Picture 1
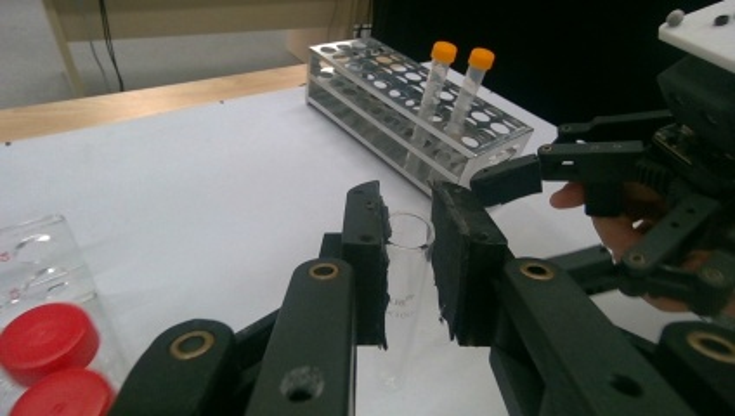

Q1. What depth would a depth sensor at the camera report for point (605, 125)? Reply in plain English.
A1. Along the camera's viewing axis, point (605, 125) is 20.6 centimeters out.

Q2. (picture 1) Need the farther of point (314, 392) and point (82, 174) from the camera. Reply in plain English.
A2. Measured from the camera, the farther of point (314, 392) and point (82, 174) is point (82, 174).

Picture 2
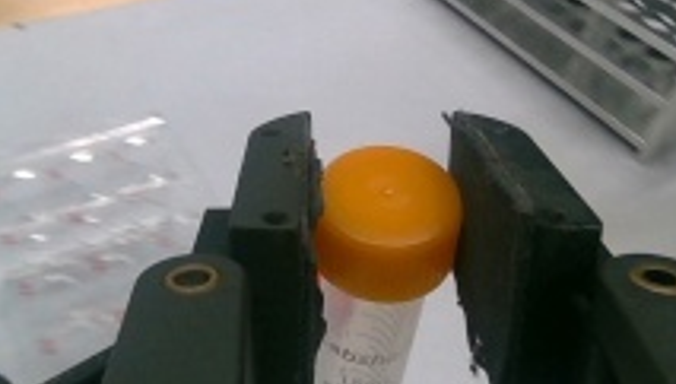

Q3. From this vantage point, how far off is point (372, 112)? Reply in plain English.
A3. From the viewpoint of this photo, point (372, 112) is 42.5 centimeters away.

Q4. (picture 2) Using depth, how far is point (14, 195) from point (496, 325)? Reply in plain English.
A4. Measured in 3D, the distance from point (14, 195) to point (496, 325) is 21.7 centimeters.

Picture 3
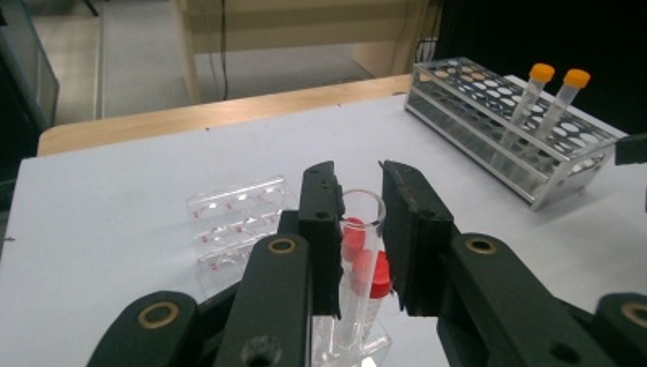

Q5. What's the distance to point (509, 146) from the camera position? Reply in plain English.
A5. In camera coordinates, point (509, 146) has a depth of 40.5 centimeters.

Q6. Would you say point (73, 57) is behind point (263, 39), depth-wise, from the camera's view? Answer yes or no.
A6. Yes.

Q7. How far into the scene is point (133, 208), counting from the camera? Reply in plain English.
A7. The camera is separated from point (133, 208) by 34.5 centimeters.

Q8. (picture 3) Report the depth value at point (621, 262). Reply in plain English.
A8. Seen from the camera, point (621, 262) lies at a depth of 34.7 centimeters.

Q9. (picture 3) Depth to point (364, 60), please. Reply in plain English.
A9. The z-distance from the camera to point (364, 60) is 234.4 centimeters.

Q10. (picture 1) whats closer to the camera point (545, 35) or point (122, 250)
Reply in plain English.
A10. Of point (545, 35) and point (122, 250), nearest the camera position is point (122, 250).

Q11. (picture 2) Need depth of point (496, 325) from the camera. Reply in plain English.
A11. As far as I can tell, point (496, 325) is 8.7 centimeters from the camera.

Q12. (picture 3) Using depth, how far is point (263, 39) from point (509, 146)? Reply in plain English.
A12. The straight-line distance between point (263, 39) and point (509, 146) is 138.1 centimeters.

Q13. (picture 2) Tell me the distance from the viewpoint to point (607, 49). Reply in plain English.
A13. As far as I can tell, point (607, 49) is 42.0 centimeters from the camera.

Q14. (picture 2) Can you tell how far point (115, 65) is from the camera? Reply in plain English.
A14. From the lens, point (115, 65) is about 42.8 centimeters away.

